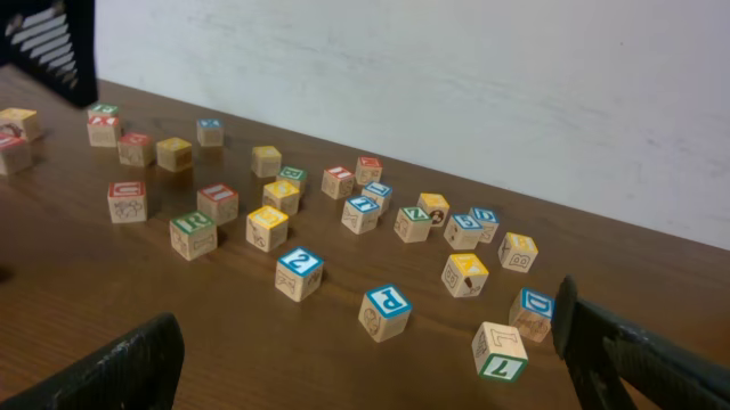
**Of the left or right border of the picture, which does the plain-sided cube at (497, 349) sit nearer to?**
right

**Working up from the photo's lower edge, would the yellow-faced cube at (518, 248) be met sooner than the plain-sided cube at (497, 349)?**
no

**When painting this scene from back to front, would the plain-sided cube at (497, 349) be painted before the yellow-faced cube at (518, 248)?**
no

